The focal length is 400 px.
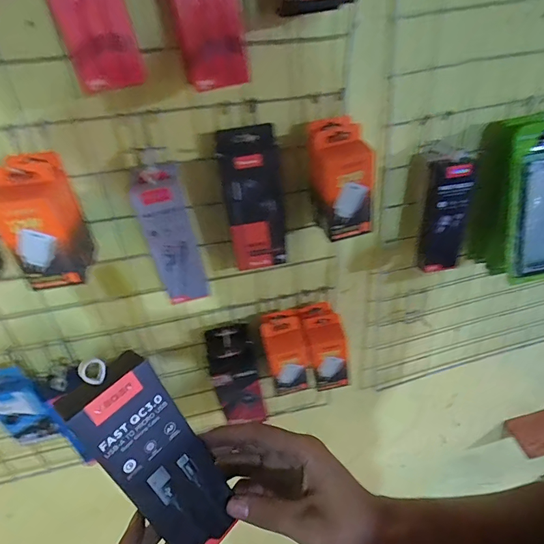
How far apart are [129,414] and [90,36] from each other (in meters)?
0.293

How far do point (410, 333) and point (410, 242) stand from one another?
206mm

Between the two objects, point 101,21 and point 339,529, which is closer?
point 339,529

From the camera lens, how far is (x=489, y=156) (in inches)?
20.10

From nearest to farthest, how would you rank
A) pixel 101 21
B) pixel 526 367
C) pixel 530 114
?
pixel 101 21, pixel 530 114, pixel 526 367

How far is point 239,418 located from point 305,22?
0.558 m

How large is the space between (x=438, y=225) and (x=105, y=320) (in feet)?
1.556

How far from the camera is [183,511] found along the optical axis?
0.850 feet

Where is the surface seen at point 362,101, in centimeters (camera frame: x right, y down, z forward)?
(12.4, -23.3, 55.2)

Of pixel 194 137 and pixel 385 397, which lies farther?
pixel 385 397

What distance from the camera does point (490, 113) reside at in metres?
0.542

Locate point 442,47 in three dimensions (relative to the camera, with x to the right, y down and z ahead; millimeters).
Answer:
(229, -301, 542)

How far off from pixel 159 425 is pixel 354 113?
0.504 metres

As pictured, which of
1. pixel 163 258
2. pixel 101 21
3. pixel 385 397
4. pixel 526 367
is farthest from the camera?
pixel 526 367

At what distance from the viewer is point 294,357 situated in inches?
22.87

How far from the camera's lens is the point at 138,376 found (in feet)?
0.764

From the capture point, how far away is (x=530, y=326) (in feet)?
2.739

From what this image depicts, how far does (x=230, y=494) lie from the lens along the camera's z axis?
28.3 cm

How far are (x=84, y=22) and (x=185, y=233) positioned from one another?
0.687ft

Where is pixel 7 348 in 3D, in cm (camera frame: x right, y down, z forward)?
(-36.2, 10.5, 55.1)

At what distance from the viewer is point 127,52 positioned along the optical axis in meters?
0.335

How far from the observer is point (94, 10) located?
1.026ft

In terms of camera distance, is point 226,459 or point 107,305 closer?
point 226,459
